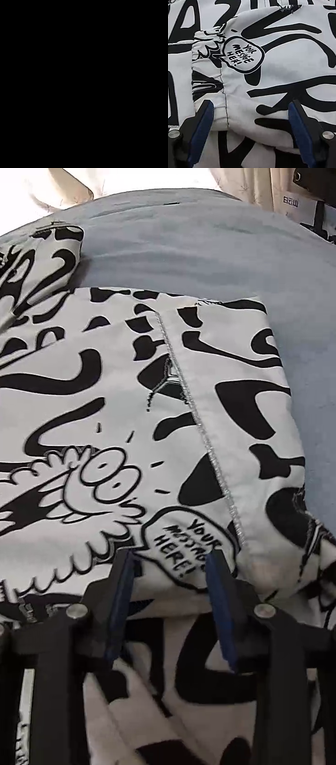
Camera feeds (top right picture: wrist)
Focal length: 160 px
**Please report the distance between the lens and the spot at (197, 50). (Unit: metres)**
roughly 0.159 m

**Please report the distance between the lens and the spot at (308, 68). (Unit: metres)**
roughly 0.154 m

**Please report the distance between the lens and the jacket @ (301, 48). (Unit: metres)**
roughly 0.163 m

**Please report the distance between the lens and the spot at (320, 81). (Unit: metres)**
roughly 0.147 m

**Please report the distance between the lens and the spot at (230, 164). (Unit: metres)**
roughly 0.123 m

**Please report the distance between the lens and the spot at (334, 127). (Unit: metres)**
roughly 0.120 m

